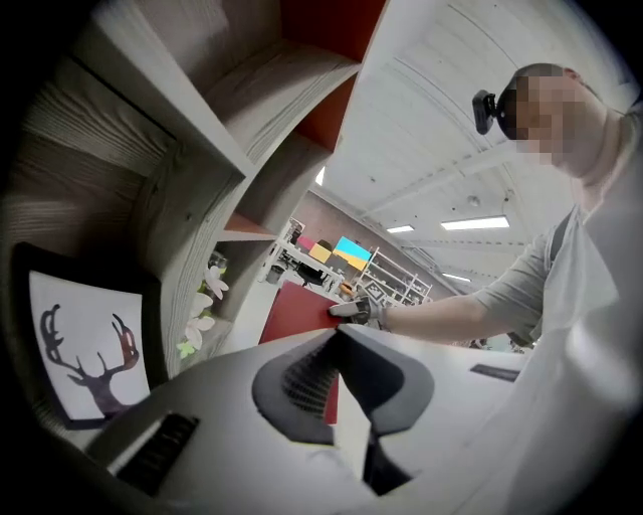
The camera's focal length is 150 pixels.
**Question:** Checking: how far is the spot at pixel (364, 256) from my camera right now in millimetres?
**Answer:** 4949 mm

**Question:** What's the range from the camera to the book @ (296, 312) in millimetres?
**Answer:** 313 mm

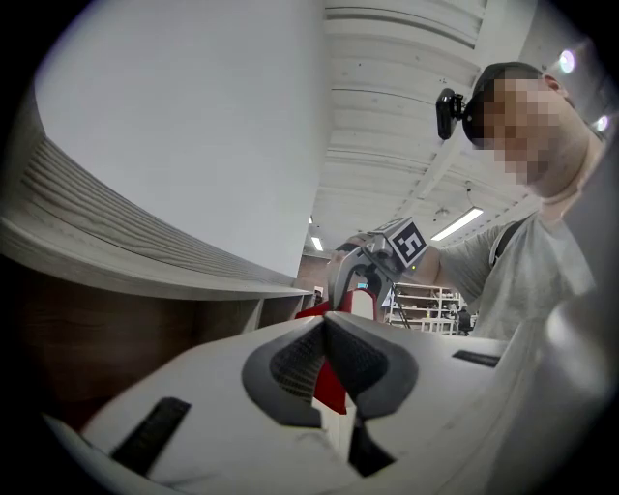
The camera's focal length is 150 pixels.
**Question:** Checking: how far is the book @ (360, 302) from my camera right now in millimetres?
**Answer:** 209 mm

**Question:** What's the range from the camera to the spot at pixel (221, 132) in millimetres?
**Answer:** 204 mm

